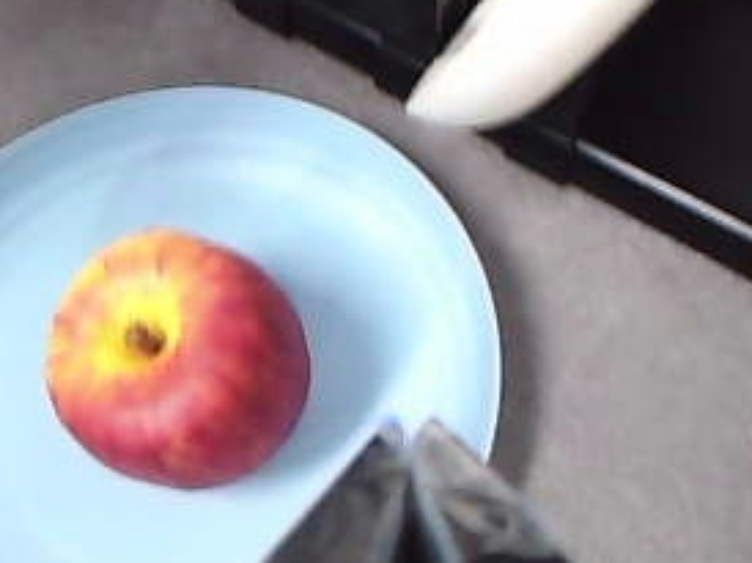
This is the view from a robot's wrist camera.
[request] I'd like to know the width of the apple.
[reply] About 0.071 metres across.
